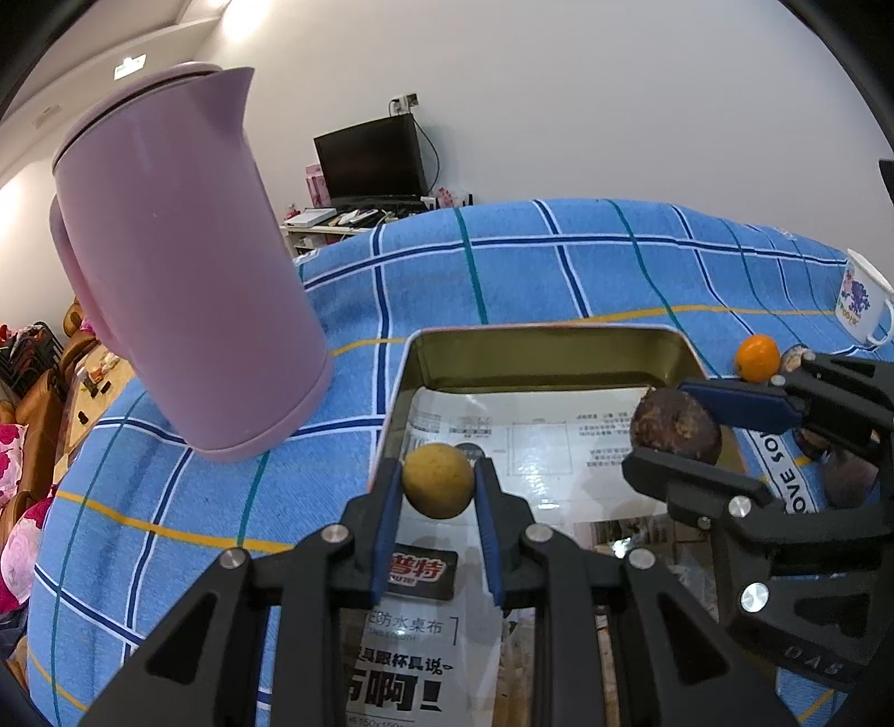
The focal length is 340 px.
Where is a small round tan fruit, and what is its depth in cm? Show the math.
Position in the image: (437, 480)
Edge pixels: (441, 519), (444, 443)
Span in pixels = sqrt((444 - 441)**2 + (519 - 443)**2) = 76 px
Physical span ~ 2.6 cm
Distance from the camera = focal length * physical span / span in pixels = 340 * 2.6 / 76 = 11.6 cm
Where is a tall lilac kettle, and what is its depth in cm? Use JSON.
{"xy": [179, 269], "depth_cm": 12.0}
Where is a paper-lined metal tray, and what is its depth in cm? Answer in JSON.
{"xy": [548, 350], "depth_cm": 17.6}
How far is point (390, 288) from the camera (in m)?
0.27
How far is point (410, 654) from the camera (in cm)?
10.1
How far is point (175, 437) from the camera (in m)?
0.21
